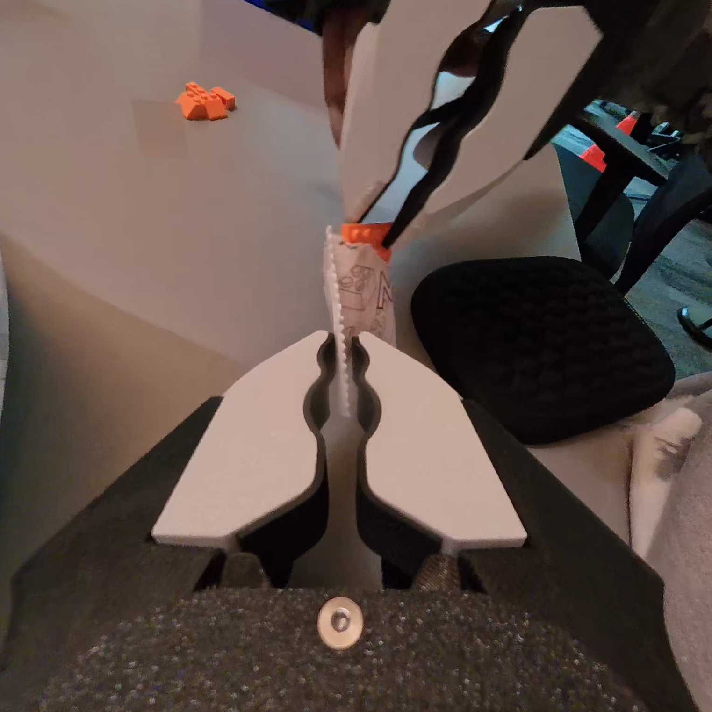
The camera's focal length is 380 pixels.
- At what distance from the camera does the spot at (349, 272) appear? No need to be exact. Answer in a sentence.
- It's about 14 centimetres away.
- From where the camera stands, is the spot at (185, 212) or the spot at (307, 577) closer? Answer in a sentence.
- The spot at (307, 577) is closer.
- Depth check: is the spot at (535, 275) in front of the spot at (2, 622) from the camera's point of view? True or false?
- False
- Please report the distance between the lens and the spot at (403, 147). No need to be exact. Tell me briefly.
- About 12 centimetres.
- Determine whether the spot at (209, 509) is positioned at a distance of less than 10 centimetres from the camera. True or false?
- True
